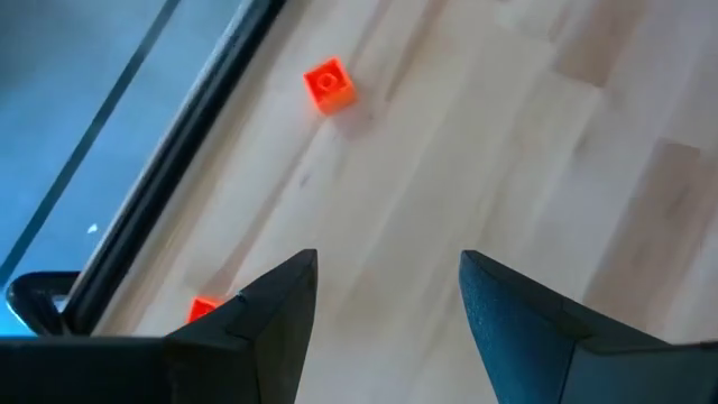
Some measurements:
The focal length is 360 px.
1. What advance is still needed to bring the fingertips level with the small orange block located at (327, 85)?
8 in
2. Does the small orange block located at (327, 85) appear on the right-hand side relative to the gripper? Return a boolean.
false
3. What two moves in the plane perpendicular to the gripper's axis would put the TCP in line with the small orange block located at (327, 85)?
left by 1 in, up by 2 in
